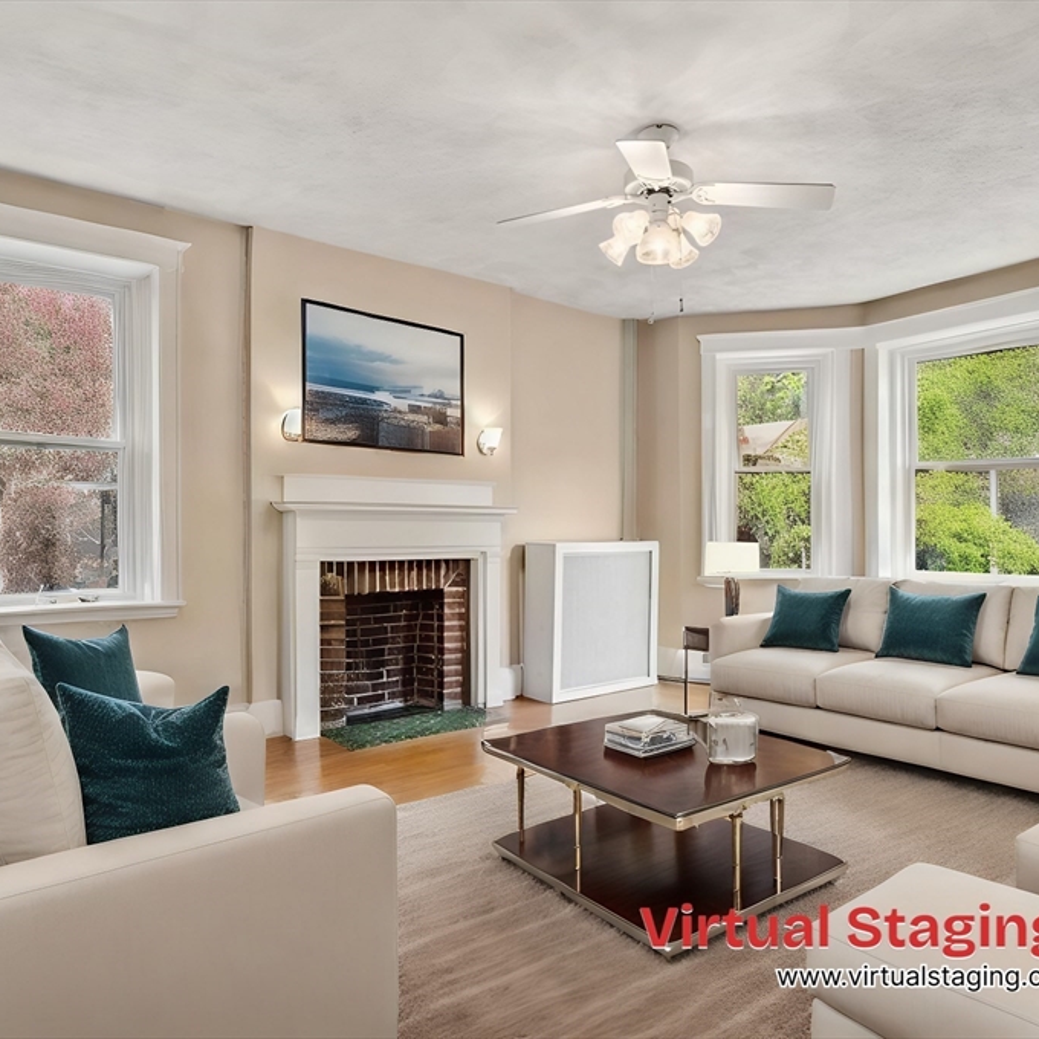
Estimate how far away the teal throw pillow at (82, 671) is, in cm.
231.4
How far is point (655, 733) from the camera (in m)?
2.87
